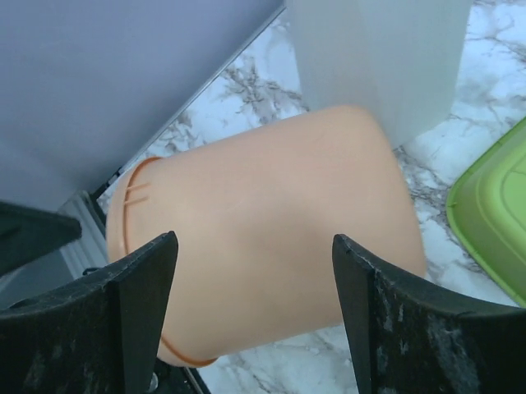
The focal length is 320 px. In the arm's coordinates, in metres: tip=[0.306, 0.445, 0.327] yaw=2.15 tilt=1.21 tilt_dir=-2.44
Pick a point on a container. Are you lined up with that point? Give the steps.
Container: at (256, 201)
Going straight down, the gripper lands at: (306, 268)
Error right in the image ~ -0.032 m
Error up in the image ~ 0.051 m
Image right, in the arm's axes = (cos(yaw), sin(yaw)) = (cos(2.15), sin(2.15)) = (-0.547, 0.837)
Image up, in the arm's axes = (-sin(yaw), cos(yaw)) = (-0.837, -0.547)
Move = error right * image right + error up * image up = -0.032 * (-0.547, 0.837) + 0.051 * (-0.837, -0.547) = (-0.025, -0.055) m
Target = tip + move = (0.306, 0.445) + (-0.025, -0.055) = (0.281, 0.390) m
Distance to move = sqrt((-0.025)**2 + (-0.055)**2) = 0.060 m
Lined up (within 0.02 m)? 0.060 >= 0.02, so no
